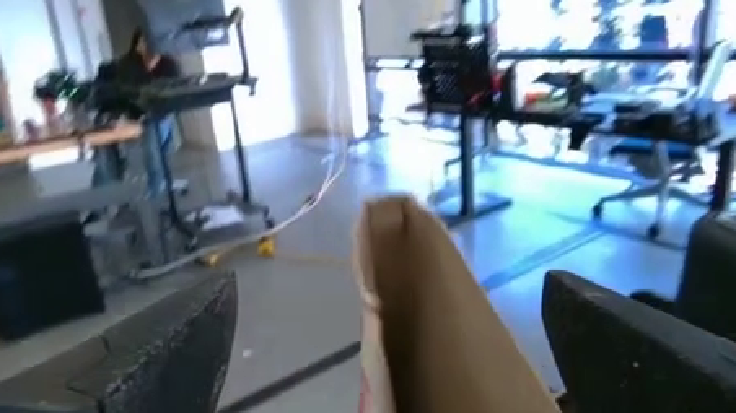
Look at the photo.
camera to pixel (x=595, y=49) distance pls
Tell me briefly. About 360 centimeters from the camera.
Please report the distance between the lens and pixel (x=500, y=15). Tell me briefly. 403 centimeters or so.
Looking at this photo, would you say pixel (x=352, y=23) is nearer to the camera than pixel (x=373, y=189)? Reply YES or NO. NO
